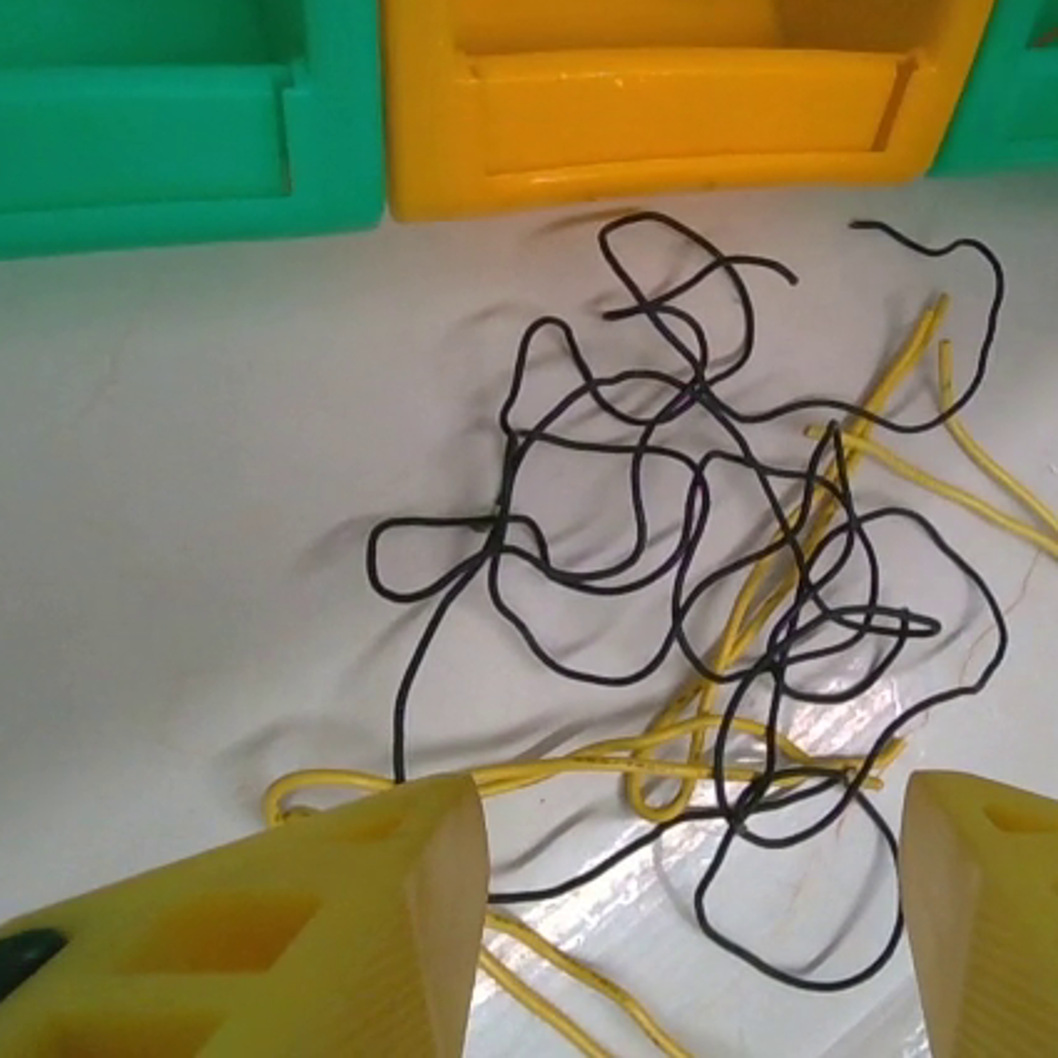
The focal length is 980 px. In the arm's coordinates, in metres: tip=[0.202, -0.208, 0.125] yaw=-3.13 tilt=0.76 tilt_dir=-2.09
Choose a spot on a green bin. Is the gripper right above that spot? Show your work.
Green bin: pixel (118, 43)
Going straight down, the gripper lands at: (453, 734)
Offset right in the image ≈ -0.068 m
Offset up in the image ≈ 0.128 m
Image right, in the arm's axes = (cos(yaw), sin(yaw)) = (cos(-3.13), sin(-3.13)) = (-1.000, -0.012)
Image up, in the arm's axes = (-sin(yaw), cos(yaw)) = (0.012, -1.000)
Move = offset right · image right + offset up · image up = -0.068 · (-1.000, -0.012) + 0.128 · (0.012, -1.000) = (0.070, -0.127) m
Target = tip + move = (0.202, -0.208) + (0.070, -0.127) = (0.272, -0.335) m
Distance to move = √(0.070² + (-0.127)²) = 0.145 m
Lined up (within 0.02 m)? 0.145 ≥ 0.02, so no
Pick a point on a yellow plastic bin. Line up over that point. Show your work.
Yellow plastic bin: pixel (556, 75)
Going straight down, the gripper lands at: (453, 734)
Offset right in the image ≈ 0.003 m
Offset up in the image ≈ 0.113 m
Image right, in the arm's axes = (cos(yaw), sin(yaw)) = (cos(-3.13), sin(-3.13)) = (-1.000, -0.012)
Image up, in the arm's axes = (-sin(yaw), cos(yaw)) = (0.012, -1.000)
Move = offset right · image right + offset up · image up = 0.003 · (-1.000, -0.012) + 0.113 · (0.012, -1.000) = (-0.002, -0.113) m
Target = tip + move = (0.202, -0.208) + (-0.002, -0.113) = (0.200, -0.321) m
Distance to move = √((-0.002)² + (-0.113)²) = 0.113 m
Lined up before the move (within 0.02 m)? 0.113 ≥ 0.02, so no
